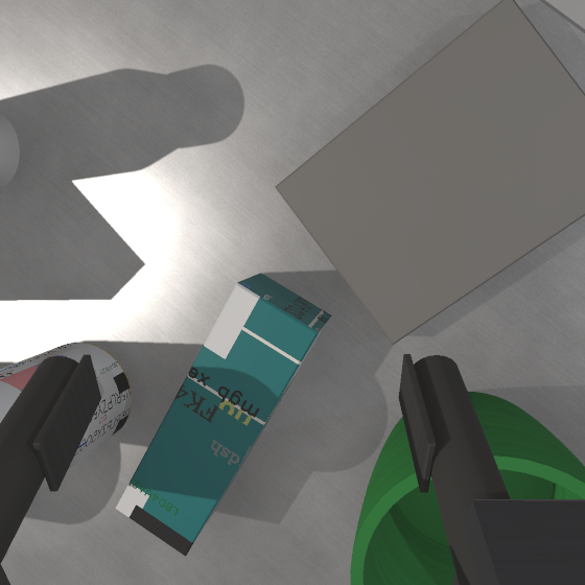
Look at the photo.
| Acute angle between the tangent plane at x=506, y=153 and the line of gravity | 90 deg |
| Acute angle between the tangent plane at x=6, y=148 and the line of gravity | 0 deg |
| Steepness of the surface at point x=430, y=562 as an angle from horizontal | 83 deg |
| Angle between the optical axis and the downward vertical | 15 deg |
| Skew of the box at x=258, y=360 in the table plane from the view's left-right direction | 60 deg |
